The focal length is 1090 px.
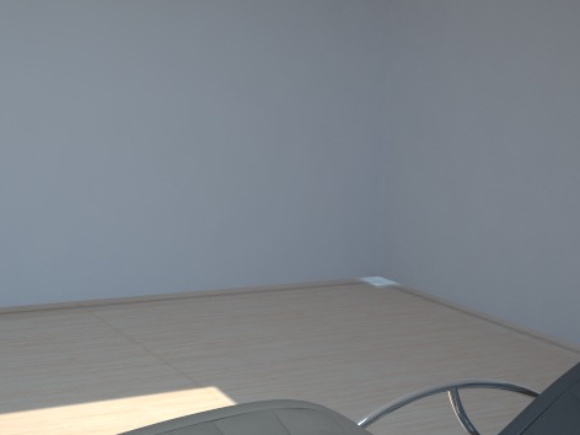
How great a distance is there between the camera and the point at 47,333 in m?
6.40

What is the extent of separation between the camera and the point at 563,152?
6.42m

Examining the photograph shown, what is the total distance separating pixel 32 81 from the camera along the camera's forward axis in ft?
22.1

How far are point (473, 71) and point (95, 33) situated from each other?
2.42 metres

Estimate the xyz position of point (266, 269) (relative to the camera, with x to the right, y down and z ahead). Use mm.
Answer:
(-170, 372, 7727)

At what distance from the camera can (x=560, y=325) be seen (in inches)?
255

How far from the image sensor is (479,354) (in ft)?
20.5

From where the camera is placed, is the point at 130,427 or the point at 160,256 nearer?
the point at 130,427

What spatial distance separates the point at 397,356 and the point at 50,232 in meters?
2.37

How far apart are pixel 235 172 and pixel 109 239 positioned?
0.99m

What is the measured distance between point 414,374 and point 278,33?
2.79 m

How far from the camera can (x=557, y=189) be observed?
21.3ft

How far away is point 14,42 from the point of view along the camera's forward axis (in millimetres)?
6659

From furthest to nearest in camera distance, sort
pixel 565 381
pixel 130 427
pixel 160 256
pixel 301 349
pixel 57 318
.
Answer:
pixel 160 256 > pixel 57 318 > pixel 301 349 > pixel 130 427 > pixel 565 381

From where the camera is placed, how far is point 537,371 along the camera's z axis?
5924 mm

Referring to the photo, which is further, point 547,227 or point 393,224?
point 393,224

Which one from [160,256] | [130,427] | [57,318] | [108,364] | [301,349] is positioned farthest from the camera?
[160,256]

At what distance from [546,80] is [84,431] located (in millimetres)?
3487

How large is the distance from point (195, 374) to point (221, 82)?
7.88 feet

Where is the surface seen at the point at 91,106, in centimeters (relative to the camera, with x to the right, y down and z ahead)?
(-125, -69, 694)

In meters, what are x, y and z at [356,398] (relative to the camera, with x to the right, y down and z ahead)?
(0.33, 0.90, 5.35)

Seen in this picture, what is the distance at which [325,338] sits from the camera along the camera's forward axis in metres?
6.49

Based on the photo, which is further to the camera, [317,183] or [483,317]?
[317,183]
